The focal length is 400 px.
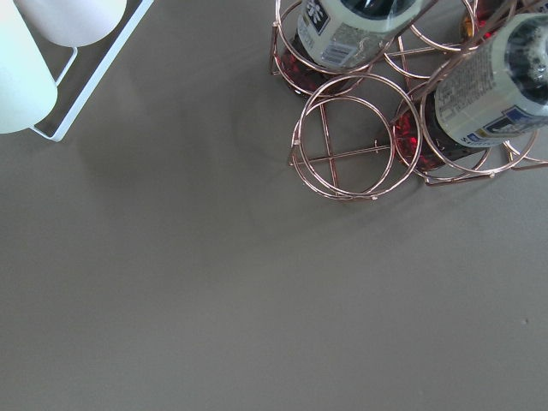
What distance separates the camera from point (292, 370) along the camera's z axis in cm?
38.3

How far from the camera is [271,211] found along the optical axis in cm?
38.7

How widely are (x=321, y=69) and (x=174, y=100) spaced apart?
0.554ft

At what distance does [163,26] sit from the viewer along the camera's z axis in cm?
38.7

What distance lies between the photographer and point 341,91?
372 mm

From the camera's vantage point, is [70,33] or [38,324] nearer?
[70,33]

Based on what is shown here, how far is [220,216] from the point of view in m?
0.385

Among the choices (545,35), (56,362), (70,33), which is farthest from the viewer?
(56,362)

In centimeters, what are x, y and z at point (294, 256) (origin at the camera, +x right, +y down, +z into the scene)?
(1.9, 4.7, 38.7)

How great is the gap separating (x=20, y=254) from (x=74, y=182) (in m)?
0.085

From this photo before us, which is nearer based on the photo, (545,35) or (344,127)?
(545,35)

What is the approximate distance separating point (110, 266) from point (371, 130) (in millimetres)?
284

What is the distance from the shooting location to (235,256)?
38.5 centimetres

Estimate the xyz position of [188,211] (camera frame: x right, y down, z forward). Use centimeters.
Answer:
(-8.3, 0.4, 38.4)

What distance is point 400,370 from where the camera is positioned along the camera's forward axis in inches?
15.24

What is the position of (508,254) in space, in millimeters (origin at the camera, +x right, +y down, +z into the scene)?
(232, 47, 395)

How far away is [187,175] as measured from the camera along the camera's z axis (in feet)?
1.262

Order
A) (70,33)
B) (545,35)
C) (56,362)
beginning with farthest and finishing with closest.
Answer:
(56,362) → (70,33) → (545,35)

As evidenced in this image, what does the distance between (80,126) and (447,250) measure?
376 millimetres

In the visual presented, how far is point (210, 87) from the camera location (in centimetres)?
38.8

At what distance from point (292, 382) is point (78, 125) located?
321 mm

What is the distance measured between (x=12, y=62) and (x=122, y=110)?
130mm
